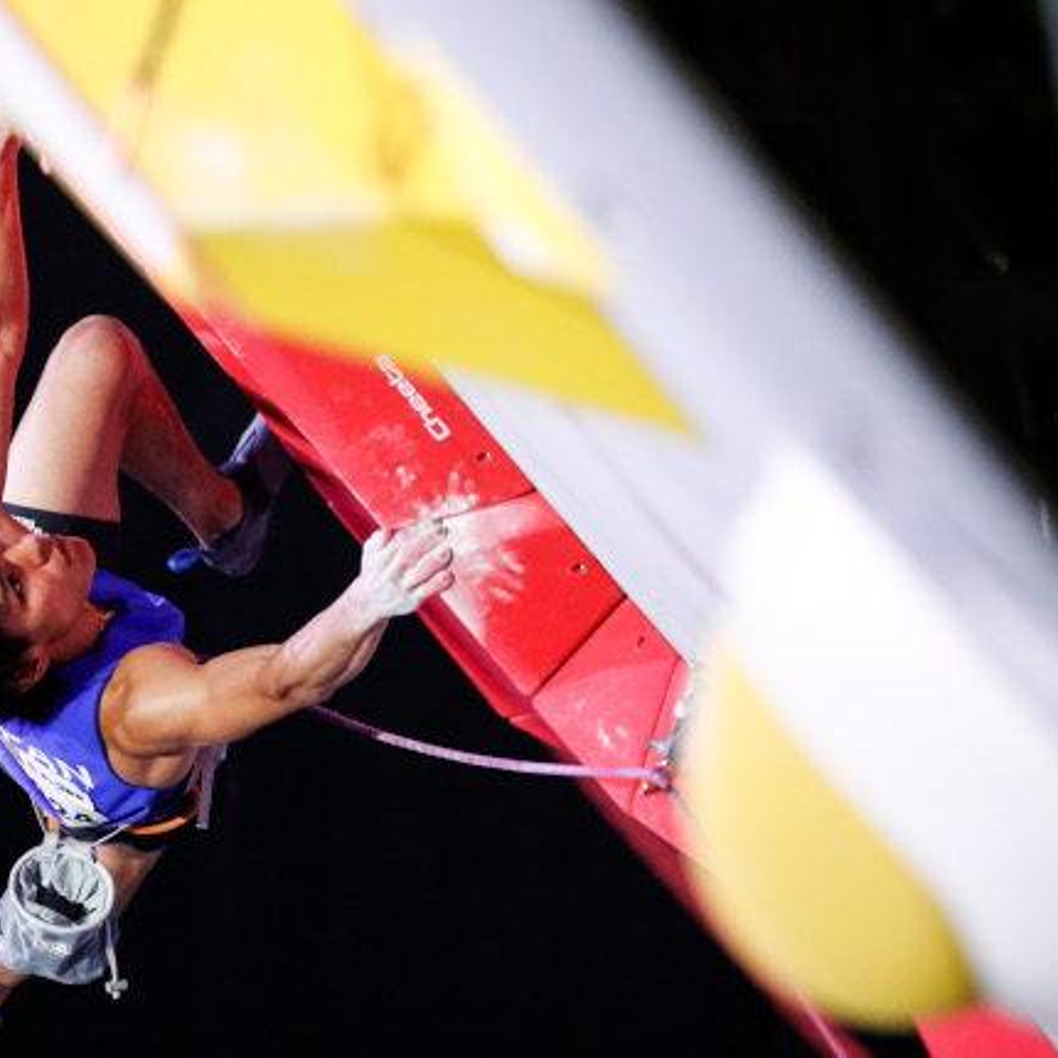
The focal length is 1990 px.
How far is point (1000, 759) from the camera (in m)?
1.61
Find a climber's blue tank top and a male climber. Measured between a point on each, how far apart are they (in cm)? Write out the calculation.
Climber's blue tank top: pixel (77, 724), depth ≈ 297.2 cm
Male climber: pixel (70, 616), depth ≈ 297.4 cm
Offset in the image plane ≈ 16.2 cm
Depth offset = 297.4 - 297.2 = 0.2 cm
Distance = √(offset in the image plane² + depth offset²) = √(16.2² + 0.2²) = 16.2 cm
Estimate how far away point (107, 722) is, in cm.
296.3
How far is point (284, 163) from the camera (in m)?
1.89
